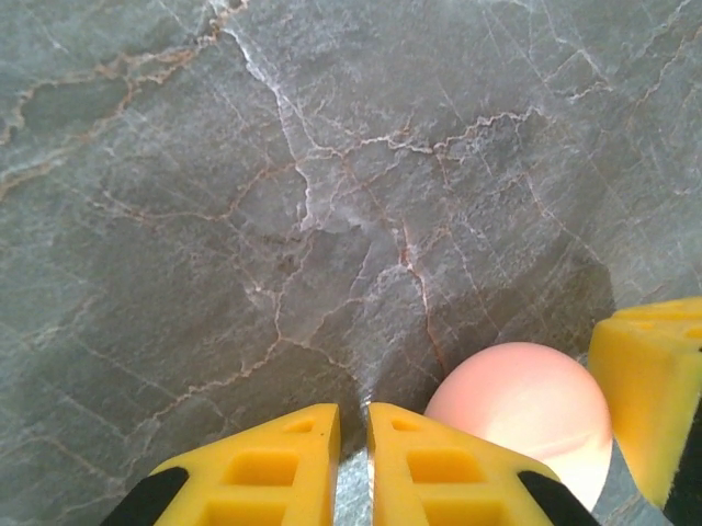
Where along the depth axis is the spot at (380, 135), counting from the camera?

9.1 cm.

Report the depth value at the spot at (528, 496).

5.8 cm.

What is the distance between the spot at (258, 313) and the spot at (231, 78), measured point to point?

4.5 cm.

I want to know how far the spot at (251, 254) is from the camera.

8.4 cm.

